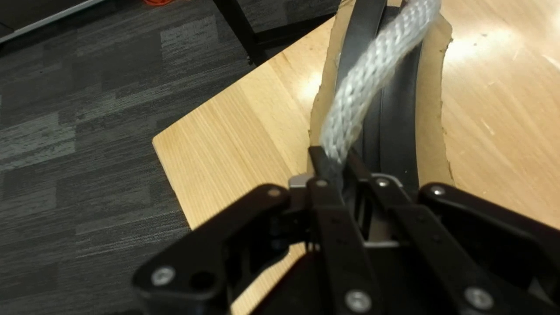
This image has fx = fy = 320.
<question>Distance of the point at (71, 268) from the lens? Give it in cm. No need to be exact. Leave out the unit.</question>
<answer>142</answer>
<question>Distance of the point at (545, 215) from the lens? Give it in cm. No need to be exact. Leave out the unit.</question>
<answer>26</answer>
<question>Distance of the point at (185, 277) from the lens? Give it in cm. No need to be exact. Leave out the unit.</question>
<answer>8</answer>
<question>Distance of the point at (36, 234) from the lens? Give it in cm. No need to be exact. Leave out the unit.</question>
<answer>151</answer>
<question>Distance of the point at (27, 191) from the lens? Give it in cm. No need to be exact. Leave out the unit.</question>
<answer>159</answer>
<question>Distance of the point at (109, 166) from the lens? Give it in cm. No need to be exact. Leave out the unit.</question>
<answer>149</answer>
